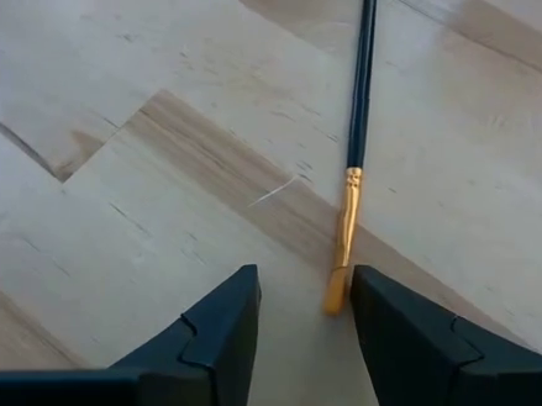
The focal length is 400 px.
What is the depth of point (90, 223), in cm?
11.6
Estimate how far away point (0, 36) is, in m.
0.134
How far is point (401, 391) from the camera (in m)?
0.077
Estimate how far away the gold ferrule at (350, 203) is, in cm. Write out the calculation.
Actual span ≈ 3.0 cm
Edge pixels: (340, 266), (356, 167)
Span in the image = √((356 − 340)² + (266 − 167)²) = 100 px
Distance from the camera = focal length × actual span / span in the image = 400 × 3.0 / 100 = 12.0 cm
